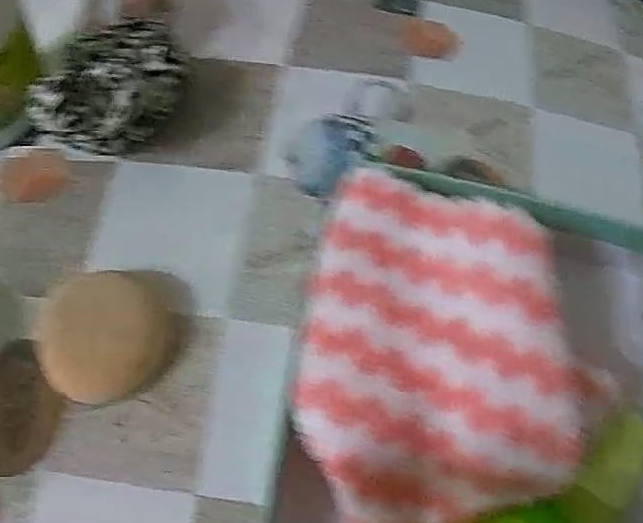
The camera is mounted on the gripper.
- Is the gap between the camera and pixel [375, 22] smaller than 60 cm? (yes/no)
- Yes
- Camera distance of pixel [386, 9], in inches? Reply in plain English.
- From the viewpoint of this photo, pixel [386, 9] is 12.4 in away.
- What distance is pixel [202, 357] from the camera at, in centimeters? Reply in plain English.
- The estimated depth of pixel [202, 357] from the camera is 22.3 cm.
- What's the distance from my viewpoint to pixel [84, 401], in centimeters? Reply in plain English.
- From the lens, pixel [84, 401] is about 20.4 cm away.
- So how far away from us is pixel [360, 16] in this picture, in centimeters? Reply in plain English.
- Looking through the camera, pixel [360, 16] is about 31.2 cm away.
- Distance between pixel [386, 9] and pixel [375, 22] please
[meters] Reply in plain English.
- Going straight from pixel [386, 9] to pixel [375, 22] covers 0.014 m.
